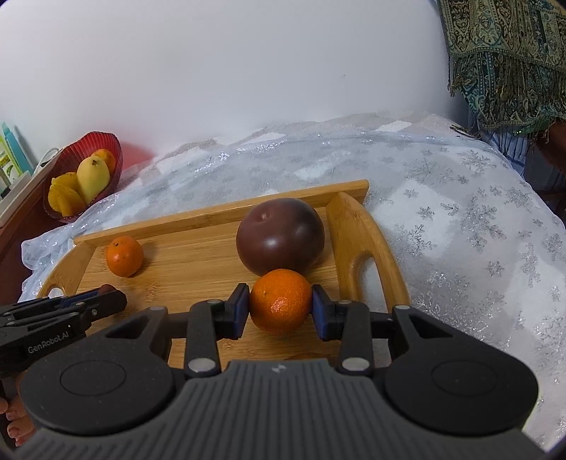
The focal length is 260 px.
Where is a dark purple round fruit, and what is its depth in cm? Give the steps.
Pixel: (282, 234)
Edges: (236, 239), (324, 233)
Size in pixels = sqrt((324 - 236)^2 + (239 - 233)^2) = 88 px
Actual size: about 6.4 cm
Distance from the camera = focal length * actual size / size in pixels = 260 * 6.4 / 88 = 18.9 cm
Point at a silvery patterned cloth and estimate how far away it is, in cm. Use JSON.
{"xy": [478, 246], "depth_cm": 18.5}
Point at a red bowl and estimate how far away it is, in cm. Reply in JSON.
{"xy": [73, 154], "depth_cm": 46.7}
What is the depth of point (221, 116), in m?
0.515
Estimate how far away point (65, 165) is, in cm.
45.2
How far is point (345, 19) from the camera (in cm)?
36.9
